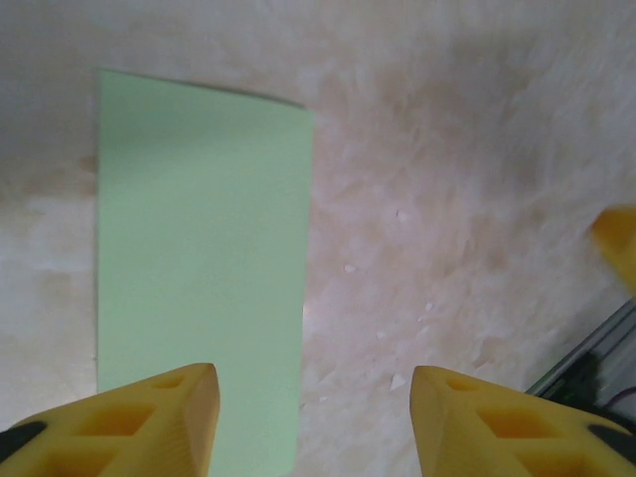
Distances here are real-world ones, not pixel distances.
Prompt: How far do you reckon point [162, 223] is from point [42, 335]? No need to be exact.
Response: approximately 63 mm

Prompt: Estimate the camera's range to point [317, 260]. No need to be exact.
Response: approximately 220 mm

Prompt: From this vantage point, how far off is point [313, 356]? No need to be exact.
Response: approximately 227 mm

Prompt: Estimate depth: point [76, 214]. No need to be exact.
Response: approximately 152 mm

